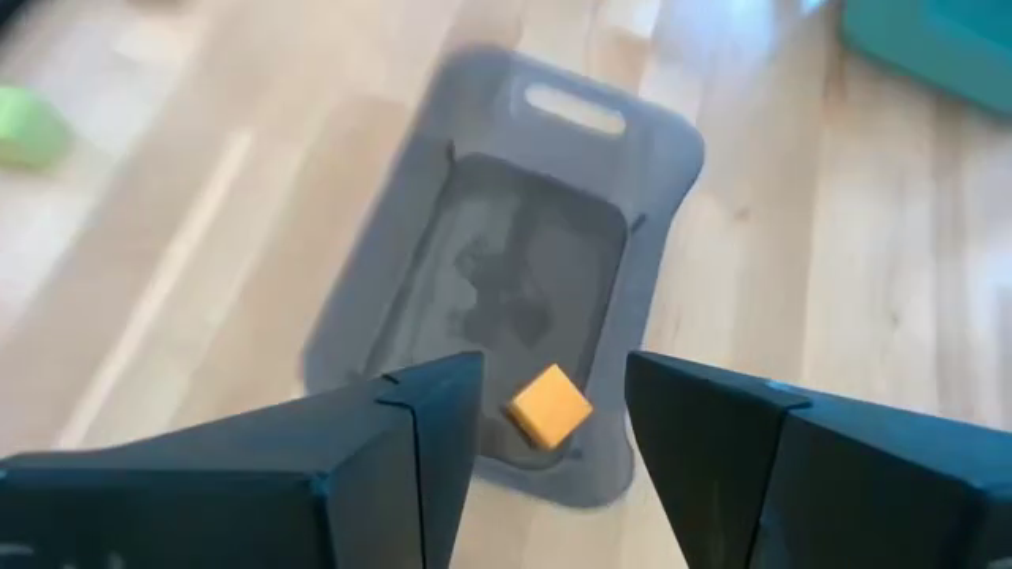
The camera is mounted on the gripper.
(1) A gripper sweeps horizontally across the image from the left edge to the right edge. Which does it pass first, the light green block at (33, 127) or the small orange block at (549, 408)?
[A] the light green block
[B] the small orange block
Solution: A
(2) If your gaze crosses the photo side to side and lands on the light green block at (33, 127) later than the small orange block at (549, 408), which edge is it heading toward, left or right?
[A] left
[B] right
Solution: A
